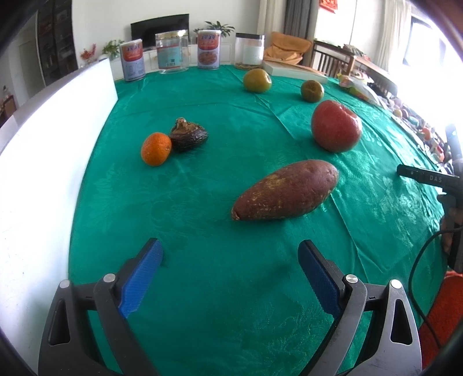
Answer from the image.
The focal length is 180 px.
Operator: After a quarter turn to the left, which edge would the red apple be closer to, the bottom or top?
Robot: top
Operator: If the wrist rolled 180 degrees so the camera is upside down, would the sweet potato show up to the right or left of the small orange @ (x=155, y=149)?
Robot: left
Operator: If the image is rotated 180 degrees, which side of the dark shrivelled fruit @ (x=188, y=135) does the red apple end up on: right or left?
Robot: left
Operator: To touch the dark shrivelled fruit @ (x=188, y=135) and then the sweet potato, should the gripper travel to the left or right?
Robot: right
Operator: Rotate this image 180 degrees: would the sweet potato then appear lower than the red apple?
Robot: no
